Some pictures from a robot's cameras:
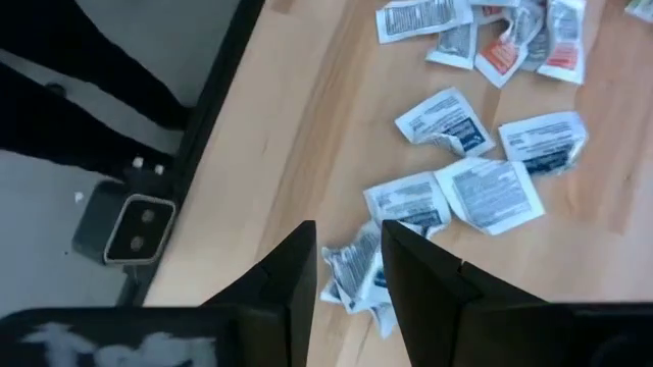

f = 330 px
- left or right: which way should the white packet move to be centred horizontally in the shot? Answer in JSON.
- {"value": "left"}
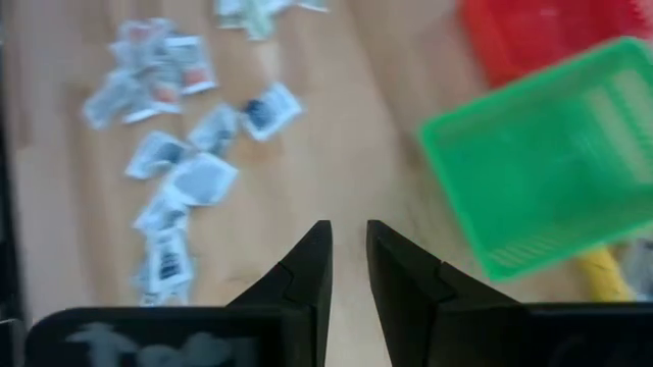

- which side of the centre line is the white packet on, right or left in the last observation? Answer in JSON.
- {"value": "left"}
